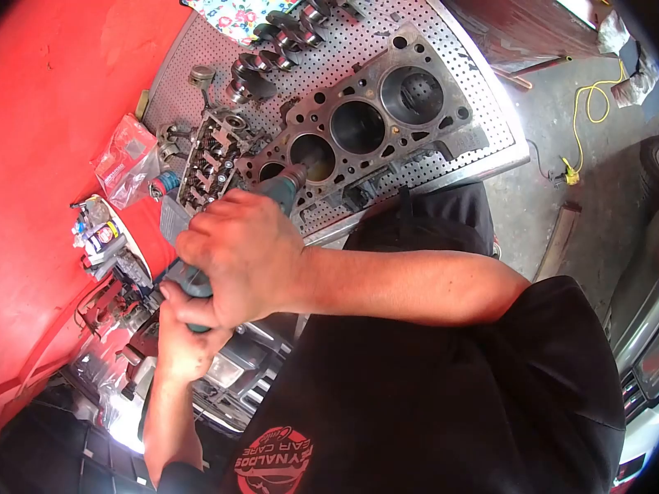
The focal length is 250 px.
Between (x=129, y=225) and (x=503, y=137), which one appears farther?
(x=129, y=225)

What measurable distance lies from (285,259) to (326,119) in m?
0.203

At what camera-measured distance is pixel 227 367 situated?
1.485 metres

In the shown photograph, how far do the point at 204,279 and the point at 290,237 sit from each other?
0.076m

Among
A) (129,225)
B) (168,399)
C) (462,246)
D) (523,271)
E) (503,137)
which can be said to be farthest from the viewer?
(523,271)

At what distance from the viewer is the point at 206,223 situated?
6.79 inches

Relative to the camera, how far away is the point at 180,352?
19.5cm

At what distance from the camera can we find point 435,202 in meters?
0.472

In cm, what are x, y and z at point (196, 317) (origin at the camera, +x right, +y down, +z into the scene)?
(-9.7, 5.1, 16.2)

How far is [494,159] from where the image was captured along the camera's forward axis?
1.496 feet

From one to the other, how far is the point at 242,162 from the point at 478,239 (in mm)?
429

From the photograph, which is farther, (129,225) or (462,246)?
(129,225)

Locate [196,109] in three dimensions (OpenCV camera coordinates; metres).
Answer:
(-0.406, -0.433, 0.624)

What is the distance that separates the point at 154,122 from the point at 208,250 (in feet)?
2.988

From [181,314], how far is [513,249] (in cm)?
149.1

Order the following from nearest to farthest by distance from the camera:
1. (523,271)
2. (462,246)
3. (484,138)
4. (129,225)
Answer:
(484,138), (462,246), (129,225), (523,271)

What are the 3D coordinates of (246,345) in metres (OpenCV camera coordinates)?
(-0.542, 0.641, 1.509)

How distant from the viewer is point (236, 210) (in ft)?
0.591

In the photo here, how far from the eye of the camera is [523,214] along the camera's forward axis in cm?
100.2

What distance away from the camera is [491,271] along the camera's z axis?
7.90 inches

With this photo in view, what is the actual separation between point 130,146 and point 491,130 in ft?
3.732

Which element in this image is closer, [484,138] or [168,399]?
[168,399]

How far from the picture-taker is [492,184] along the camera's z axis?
3.291ft
